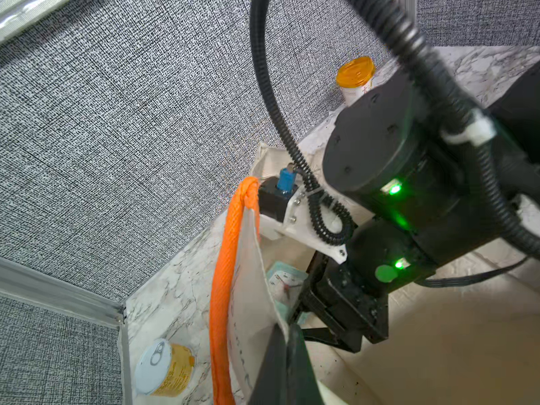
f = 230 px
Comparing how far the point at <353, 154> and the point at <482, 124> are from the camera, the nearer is the point at <482, 124>.
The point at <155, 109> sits fifty centimetres from the camera.
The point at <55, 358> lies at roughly forty-five centimetres from the camera.
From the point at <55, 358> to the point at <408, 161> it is sixty-six centimetres.
